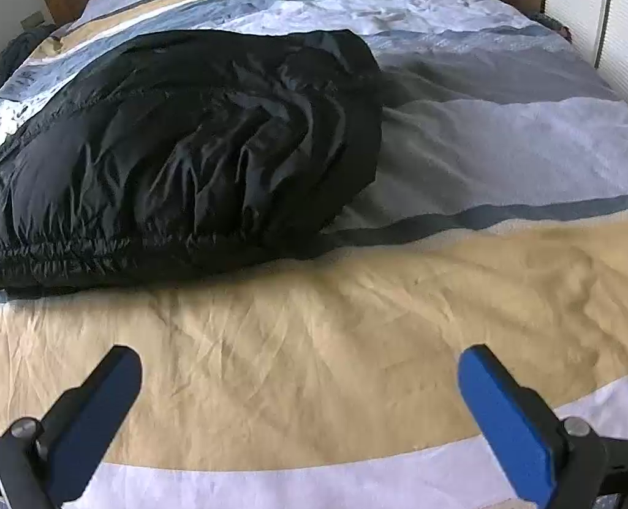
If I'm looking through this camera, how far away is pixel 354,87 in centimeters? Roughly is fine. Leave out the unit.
35
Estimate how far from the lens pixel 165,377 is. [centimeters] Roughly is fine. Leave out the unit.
29
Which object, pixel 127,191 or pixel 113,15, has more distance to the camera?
pixel 113,15
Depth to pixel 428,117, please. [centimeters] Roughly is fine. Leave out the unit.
42
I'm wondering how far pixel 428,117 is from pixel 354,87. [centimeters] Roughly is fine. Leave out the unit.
12
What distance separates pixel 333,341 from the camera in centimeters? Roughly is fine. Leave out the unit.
29
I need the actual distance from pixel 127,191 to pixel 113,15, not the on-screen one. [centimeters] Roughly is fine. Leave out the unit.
139
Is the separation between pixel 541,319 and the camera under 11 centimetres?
no
